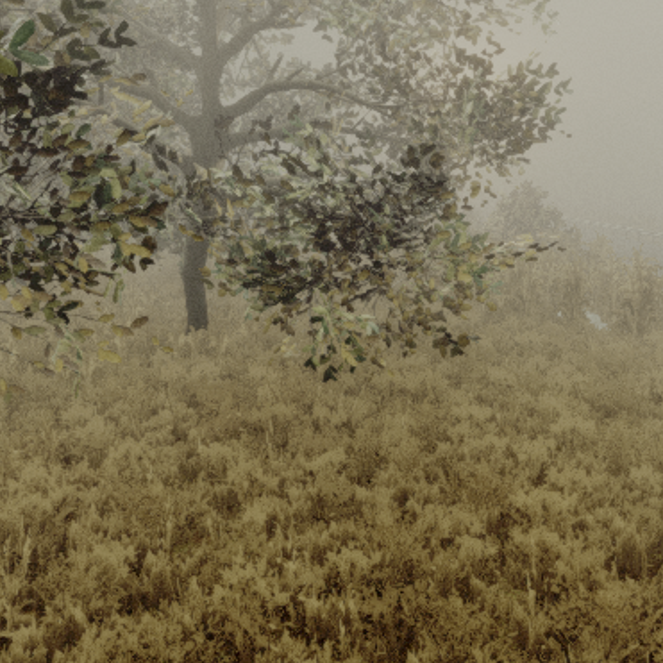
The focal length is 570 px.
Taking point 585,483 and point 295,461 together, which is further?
point 295,461

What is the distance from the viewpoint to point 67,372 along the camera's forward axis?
9893 millimetres

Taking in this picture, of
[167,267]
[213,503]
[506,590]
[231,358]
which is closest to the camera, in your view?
[506,590]

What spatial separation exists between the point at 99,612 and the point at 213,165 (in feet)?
27.5

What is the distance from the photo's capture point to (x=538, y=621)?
4.50 m

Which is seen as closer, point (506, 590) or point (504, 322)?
point (506, 590)

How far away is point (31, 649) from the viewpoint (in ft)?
15.9

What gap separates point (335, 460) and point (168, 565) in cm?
208

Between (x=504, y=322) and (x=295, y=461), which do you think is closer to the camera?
(x=295, y=461)

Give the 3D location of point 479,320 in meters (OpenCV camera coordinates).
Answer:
(3.61, -0.30, 13.39)

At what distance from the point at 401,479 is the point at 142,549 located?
252cm

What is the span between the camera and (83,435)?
7.62 meters

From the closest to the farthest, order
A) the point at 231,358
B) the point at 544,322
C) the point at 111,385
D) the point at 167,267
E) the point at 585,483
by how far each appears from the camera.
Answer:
the point at 585,483, the point at 111,385, the point at 231,358, the point at 544,322, the point at 167,267

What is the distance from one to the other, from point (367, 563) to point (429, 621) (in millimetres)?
911

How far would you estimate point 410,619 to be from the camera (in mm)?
4431

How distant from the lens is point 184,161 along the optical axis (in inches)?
433

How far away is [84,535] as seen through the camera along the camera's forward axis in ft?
19.4

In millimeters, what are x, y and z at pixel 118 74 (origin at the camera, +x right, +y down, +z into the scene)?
(-4027, -5028, 11208)

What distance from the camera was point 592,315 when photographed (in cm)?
1623

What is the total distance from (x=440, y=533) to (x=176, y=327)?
29.5 feet

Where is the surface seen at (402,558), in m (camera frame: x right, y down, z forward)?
(0.68, 1.95, 5.29)

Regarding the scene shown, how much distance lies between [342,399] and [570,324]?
6.72 m

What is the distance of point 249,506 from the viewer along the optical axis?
6.17 meters
